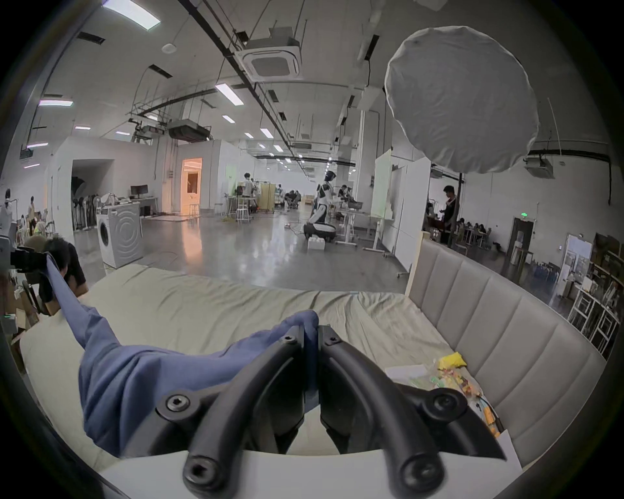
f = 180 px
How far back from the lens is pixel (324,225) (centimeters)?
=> Pixel (324,225) sits about 395.1 cm away.
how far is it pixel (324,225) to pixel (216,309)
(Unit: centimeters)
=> Close to 339.3 cm.
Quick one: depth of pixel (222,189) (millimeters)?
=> The camera is 6323 mm from pixel (222,189).
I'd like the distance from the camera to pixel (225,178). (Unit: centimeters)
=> About 636.9 cm from the camera.
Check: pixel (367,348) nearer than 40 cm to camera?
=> No.
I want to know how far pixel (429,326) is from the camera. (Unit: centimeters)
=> About 69.2 cm.
